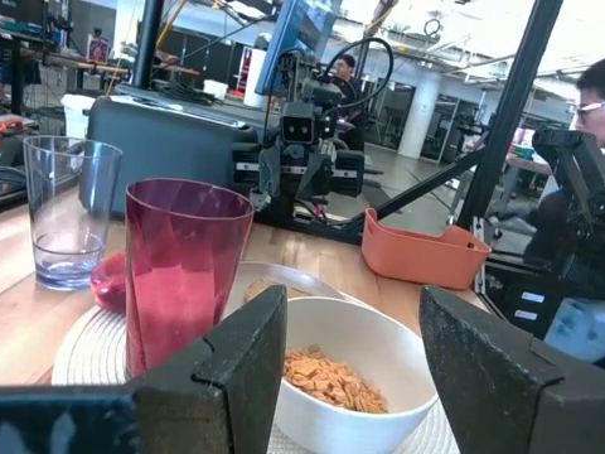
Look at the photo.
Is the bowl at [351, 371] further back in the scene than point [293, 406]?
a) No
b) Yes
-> b) Yes
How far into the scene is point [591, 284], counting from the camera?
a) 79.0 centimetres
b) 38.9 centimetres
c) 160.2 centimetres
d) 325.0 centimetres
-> a) 79.0 centimetres
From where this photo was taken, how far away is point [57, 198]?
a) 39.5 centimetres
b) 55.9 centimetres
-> a) 39.5 centimetres
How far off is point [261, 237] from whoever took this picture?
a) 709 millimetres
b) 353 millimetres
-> a) 709 millimetres
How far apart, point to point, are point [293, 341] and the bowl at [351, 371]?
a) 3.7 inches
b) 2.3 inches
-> b) 2.3 inches
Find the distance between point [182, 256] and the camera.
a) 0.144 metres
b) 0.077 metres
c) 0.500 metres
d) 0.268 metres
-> d) 0.268 metres
